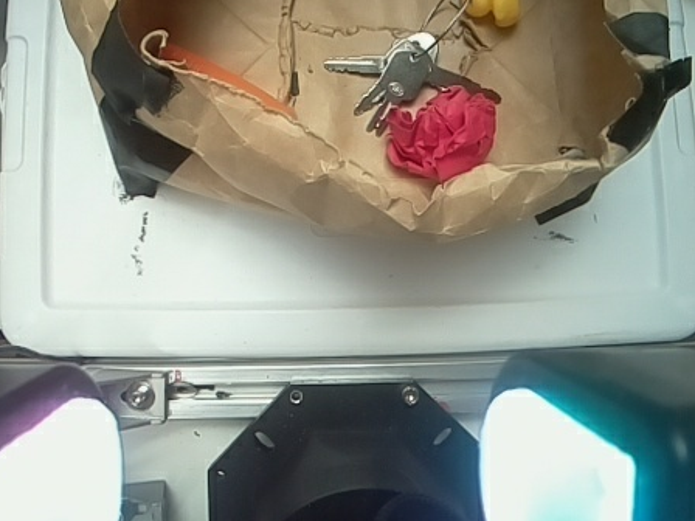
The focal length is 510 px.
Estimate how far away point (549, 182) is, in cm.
17.0
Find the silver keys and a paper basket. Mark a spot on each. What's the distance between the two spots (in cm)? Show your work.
Silver keys: pixel (394, 73), depth: about 28.6 cm
Paper basket: pixel (258, 141), depth: about 17.0 cm
Offset across the image: about 9.1 cm
Depth offset = 28.6 - 17.0 = 11.6 cm
Distance = sqrt(offset across the image^2 + depth offset^2) = sqrt(9.1^2 + 11.6^2) = 14.7 cm
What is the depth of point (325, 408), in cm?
26.1
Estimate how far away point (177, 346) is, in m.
0.281
